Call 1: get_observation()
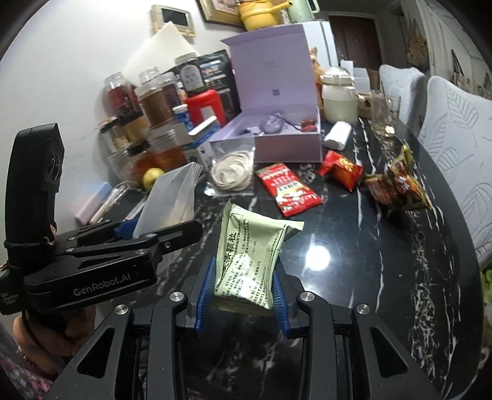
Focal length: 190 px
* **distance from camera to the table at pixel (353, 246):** 185 mm.
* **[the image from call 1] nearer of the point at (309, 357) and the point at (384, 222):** The point at (309, 357).
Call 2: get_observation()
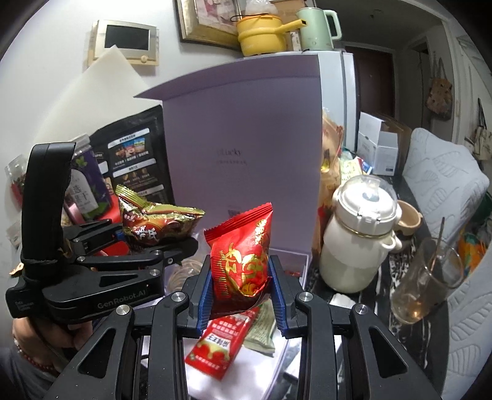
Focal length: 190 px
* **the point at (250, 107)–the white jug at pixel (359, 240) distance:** 194 mm.
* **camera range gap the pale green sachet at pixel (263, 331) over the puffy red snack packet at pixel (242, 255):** 102 mm.
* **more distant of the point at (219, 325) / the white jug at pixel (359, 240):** The point at (219, 325).
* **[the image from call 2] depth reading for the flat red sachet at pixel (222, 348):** 187 mm.
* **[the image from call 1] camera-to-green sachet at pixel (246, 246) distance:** 119 mm.
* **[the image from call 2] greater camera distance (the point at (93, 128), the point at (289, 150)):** The point at (93, 128).
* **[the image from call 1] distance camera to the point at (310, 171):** 310 mm.
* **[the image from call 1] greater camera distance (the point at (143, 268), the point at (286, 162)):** The point at (286, 162).
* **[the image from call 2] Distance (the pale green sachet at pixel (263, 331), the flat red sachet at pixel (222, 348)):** 56 mm.
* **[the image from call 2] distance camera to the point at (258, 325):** 211 mm.
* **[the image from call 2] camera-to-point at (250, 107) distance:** 192 mm.
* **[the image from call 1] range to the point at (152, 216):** 140 mm.
